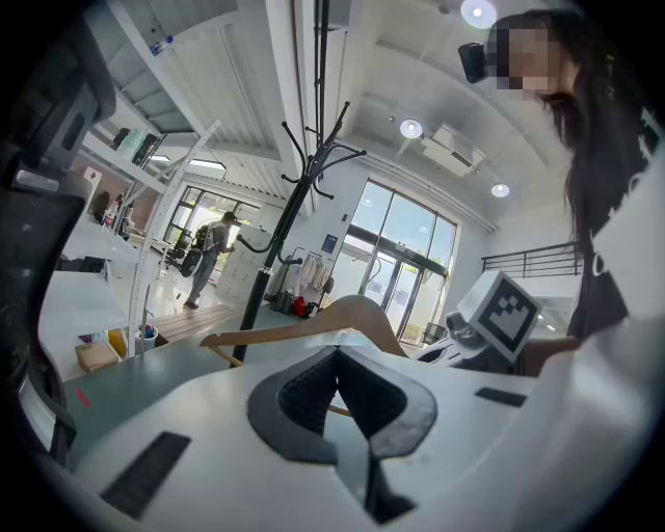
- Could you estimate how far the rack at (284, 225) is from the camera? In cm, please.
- 55.4 cm.
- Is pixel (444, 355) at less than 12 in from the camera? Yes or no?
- Yes.
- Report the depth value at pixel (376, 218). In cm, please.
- 448.6 cm.
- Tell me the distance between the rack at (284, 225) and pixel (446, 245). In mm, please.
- 5792 mm.
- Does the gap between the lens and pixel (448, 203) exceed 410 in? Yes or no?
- No.
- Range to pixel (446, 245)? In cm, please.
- 469.9 cm.
